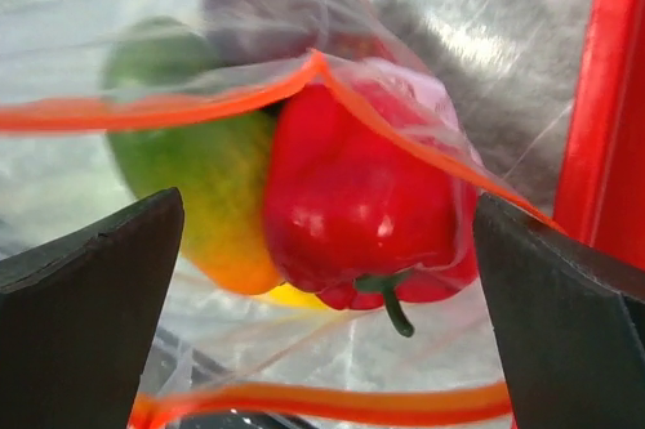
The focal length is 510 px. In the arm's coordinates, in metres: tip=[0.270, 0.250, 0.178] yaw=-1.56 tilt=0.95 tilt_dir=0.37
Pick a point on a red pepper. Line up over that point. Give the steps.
Red pepper: pixel (367, 227)
Where the gripper would land: (339, 200)
Gap right in the image ≈ 0.010 m
Gap up in the image ≈ -0.007 m
Image right, in the arm's axes = (cos(yaw), sin(yaw)) = (cos(-1.56), sin(-1.56)) = (0.011, -1.000)
Image up, in the arm's axes = (-sin(yaw), cos(yaw)) = (1.000, 0.011)
Move = gap right * image right + gap up * image up = 0.010 * (0.011, -1.000) + (-0.007) * (1.000, 0.011) = (-0.007, -0.010) m
Goal = tip + move = (0.270, 0.250) + (-0.007, -0.010) = (0.263, 0.240) m
Length of the move = sqrt((-0.007)^2 + (-0.010)^2) = 0.012 m
Lined up before the move (within 0.02 m)? 0.012 < 0.02, so yes
